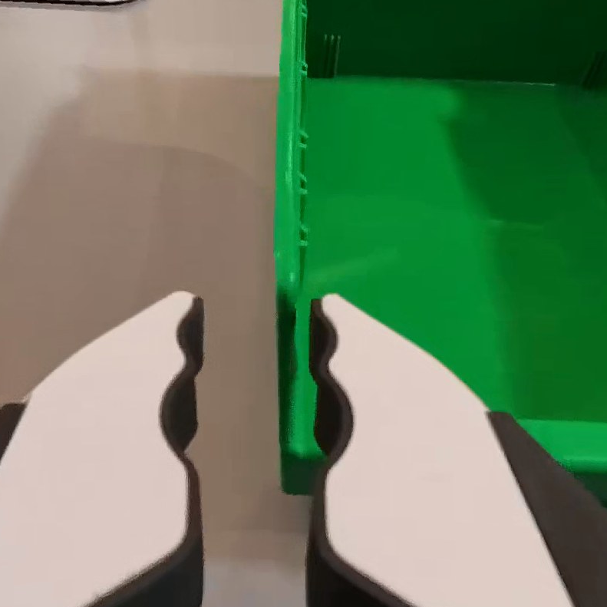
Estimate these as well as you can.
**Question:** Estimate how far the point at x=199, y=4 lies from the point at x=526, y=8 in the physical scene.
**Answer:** 22 centimetres

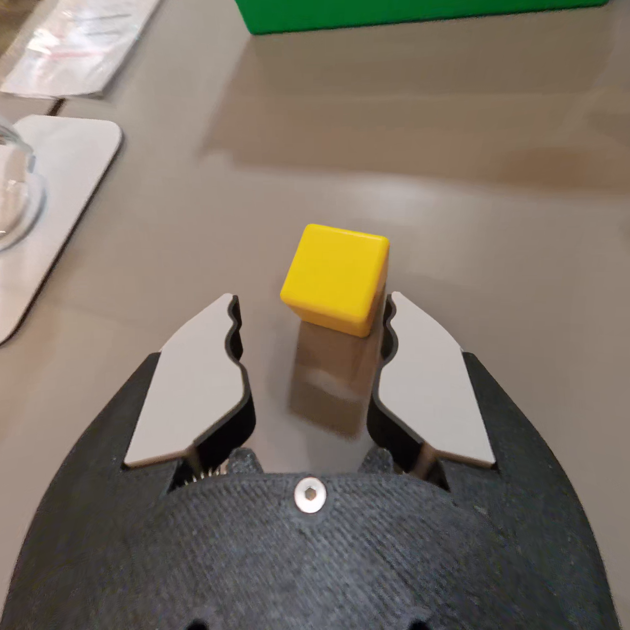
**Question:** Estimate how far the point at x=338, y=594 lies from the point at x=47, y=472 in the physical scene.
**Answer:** 23 centimetres

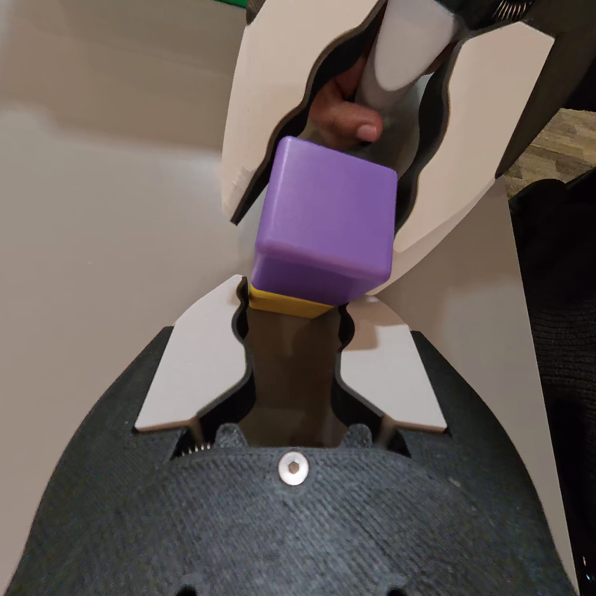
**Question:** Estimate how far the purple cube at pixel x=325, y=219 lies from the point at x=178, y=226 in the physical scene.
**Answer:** 11 centimetres

